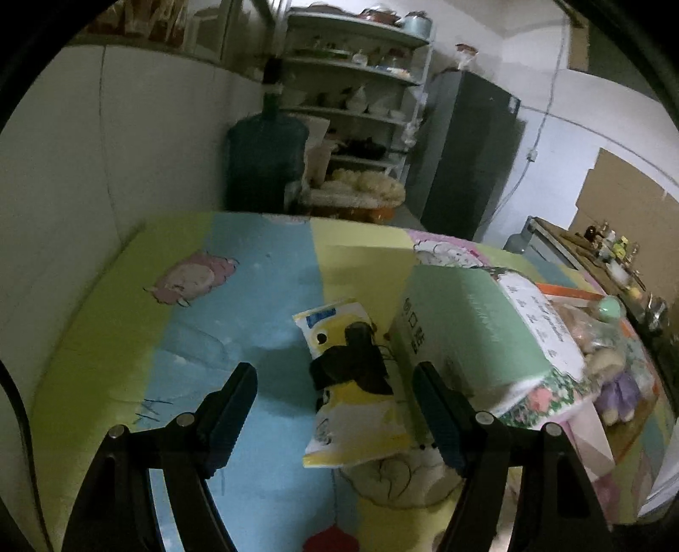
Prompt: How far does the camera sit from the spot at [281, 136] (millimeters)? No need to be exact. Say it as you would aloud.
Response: Six hundred seventy-one millimetres.

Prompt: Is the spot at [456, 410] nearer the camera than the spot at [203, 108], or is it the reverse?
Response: The spot at [456, 410].

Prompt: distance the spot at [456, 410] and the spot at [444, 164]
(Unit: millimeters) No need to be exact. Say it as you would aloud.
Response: One thousand eight hundred fifty millimetres.

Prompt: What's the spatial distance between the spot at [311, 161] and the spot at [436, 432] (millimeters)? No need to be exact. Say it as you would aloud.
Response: One thousand two hundred thirty-eight millimetres.

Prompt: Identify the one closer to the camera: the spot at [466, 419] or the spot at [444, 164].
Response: The spot at [466, 419].

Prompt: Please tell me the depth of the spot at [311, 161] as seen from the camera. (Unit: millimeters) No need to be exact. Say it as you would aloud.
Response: One thousand one hundred one millimetres.

